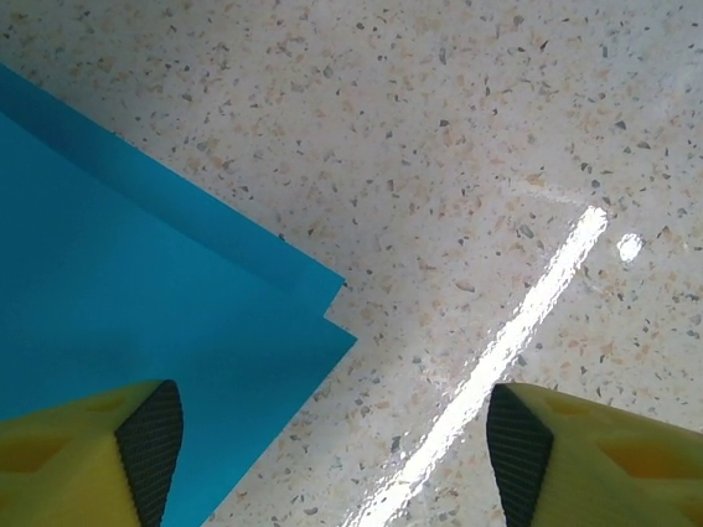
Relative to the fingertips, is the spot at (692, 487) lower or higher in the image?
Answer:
In the image, the spot at (692, 487) appears lower than the fingertips.
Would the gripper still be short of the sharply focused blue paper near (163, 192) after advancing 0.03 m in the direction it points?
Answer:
yes
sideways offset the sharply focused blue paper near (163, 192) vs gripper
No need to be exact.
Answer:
Looks like 0.05 m to the left.
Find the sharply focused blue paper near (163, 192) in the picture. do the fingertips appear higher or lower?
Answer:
In the picture, the fingertips appear lower than the sharply focused blue paper near (163, 192).
